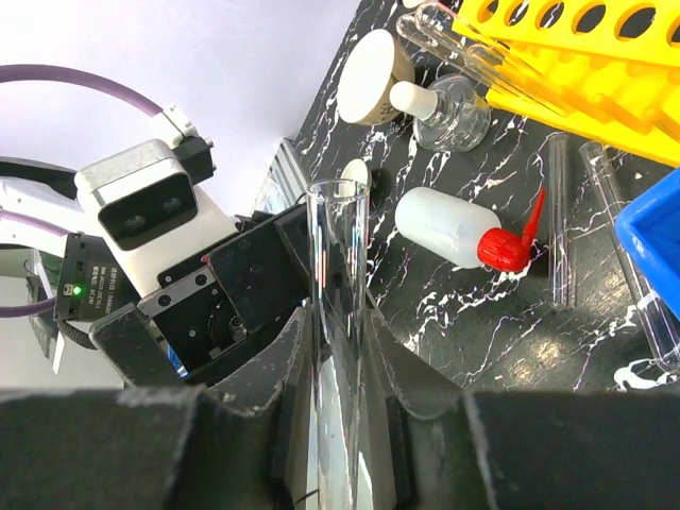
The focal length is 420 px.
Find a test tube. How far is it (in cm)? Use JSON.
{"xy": [560, 300], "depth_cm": 34.1}
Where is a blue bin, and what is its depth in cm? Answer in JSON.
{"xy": [648, 225], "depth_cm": 23.5}
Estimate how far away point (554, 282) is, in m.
0.348
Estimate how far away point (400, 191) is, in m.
0.536
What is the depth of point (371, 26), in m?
0.647
